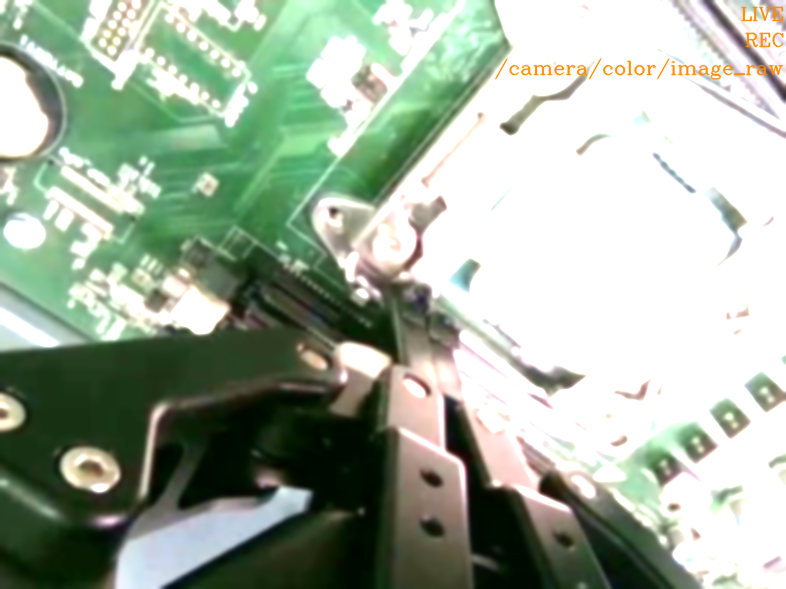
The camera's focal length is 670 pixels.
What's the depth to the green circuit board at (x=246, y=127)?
13.6cm
